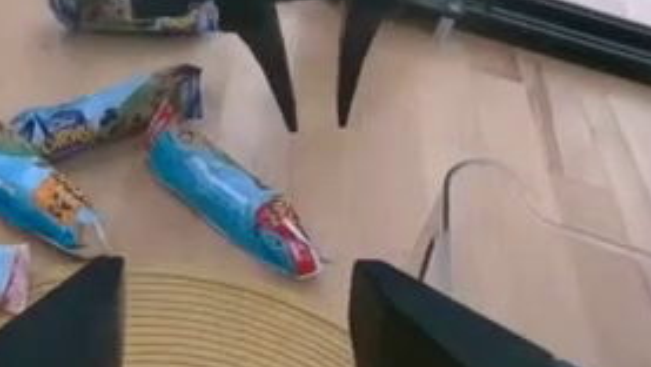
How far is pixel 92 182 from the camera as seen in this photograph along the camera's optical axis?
1.369 feet

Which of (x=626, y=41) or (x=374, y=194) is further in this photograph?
(x=626, y=41)

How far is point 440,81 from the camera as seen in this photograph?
625 millimetres

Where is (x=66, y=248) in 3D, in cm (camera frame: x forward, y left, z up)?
(36.4, 12.9, -3.3)

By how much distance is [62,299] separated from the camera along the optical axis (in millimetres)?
84

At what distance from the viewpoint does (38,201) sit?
14.41 inches

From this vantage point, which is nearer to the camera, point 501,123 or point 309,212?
point 309,212

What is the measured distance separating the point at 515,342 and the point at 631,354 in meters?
0.427

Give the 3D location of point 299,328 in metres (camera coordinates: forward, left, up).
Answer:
(0.398, 0.015, -0.074)

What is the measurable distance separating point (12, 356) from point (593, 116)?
64.3cm

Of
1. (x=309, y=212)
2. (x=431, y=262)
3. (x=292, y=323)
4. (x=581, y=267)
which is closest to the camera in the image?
(x=431, y=262)

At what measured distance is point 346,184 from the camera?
49.5 centimetres

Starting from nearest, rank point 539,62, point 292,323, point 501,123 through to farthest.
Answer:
point 292,323 → point 501,123 → point 539,62

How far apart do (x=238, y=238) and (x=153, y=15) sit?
0.130m

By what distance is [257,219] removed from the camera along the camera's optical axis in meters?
0.417

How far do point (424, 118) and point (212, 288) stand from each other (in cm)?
24.7

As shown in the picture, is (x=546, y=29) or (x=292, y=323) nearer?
(x=292, y=323)

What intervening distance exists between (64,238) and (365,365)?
29.1 cm

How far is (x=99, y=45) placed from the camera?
1.675ft

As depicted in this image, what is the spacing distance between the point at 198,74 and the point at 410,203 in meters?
0.158

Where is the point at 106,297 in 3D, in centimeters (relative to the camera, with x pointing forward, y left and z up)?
(8.7, 2.6, -1.3)

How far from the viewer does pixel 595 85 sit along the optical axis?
2.292 ft

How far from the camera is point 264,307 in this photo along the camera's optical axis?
15.70 inches
